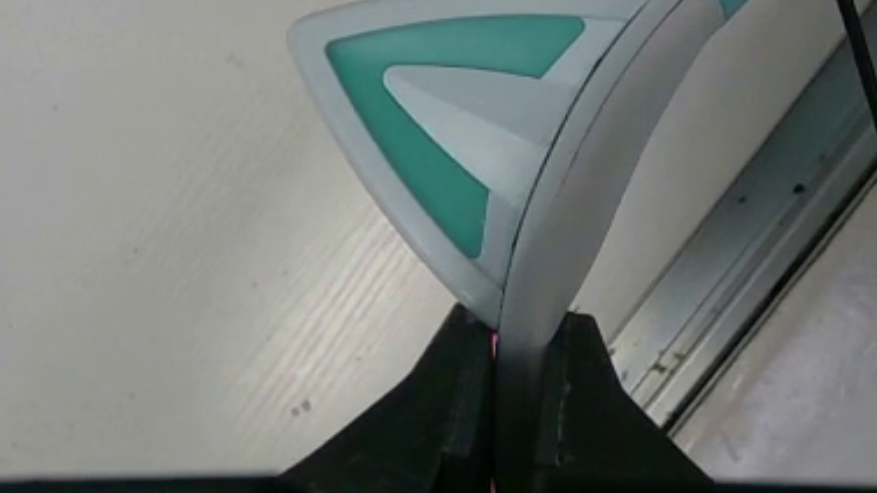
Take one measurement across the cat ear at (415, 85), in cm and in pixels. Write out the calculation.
Physical size ≈ 4.1 cm
Edge pixels: (292, 28), (549, 147)
Apparent size = √((549 − 292)² + (147 − 28)²) = 283 px
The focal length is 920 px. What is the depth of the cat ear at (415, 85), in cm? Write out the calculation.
Depth = focal length × physical size / apparent size = 920 × 4.1 / 283 = 13.3 cm
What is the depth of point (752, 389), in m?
0.360
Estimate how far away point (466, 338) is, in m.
0.126
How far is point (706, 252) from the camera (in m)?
0.361
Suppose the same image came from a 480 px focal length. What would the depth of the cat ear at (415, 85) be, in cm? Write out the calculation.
Depth = focal length × physical size / apparent size = 480 × 4.1 / 283 = 7.0 cm
